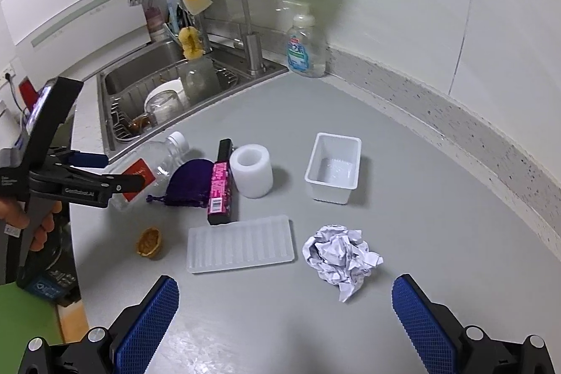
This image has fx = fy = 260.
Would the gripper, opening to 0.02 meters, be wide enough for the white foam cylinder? no
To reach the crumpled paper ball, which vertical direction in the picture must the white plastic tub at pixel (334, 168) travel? down
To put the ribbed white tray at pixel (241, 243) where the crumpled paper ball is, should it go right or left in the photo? right
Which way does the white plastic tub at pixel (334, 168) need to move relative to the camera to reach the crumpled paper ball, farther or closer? closer
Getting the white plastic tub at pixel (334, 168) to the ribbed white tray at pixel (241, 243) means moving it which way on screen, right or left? left
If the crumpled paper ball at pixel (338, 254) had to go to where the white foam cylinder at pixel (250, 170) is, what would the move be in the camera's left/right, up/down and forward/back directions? left 0.077 meters / up 0.075 meters / forward 0.063 meters
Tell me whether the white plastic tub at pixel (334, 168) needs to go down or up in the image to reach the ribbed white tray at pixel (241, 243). down
